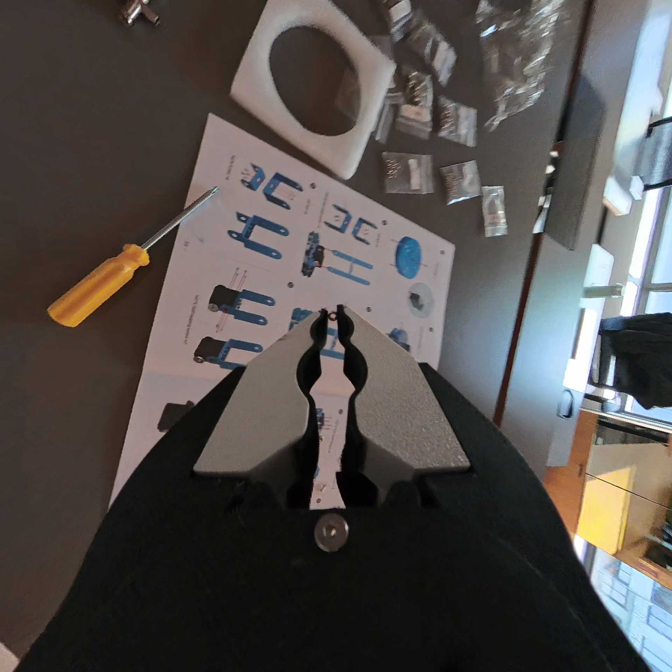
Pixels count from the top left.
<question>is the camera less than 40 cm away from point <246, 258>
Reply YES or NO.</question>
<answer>YES.</answer>
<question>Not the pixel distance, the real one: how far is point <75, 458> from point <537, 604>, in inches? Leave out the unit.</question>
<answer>10.7</answer>
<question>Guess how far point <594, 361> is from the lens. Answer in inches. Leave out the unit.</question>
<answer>83.4</answer>
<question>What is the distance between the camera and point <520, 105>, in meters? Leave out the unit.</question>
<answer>0.373</answer>
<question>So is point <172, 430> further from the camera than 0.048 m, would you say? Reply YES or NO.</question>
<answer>YES.</answer>
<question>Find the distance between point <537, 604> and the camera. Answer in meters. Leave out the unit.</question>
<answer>0.042</answer>
